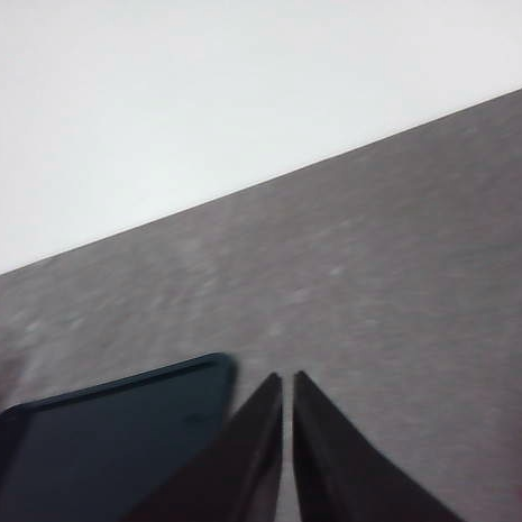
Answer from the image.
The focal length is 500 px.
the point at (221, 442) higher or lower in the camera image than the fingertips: lower
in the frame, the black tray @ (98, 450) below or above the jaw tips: below
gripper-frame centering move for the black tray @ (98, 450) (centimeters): left: 15, down: 22
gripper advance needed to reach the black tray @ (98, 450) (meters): 0.23
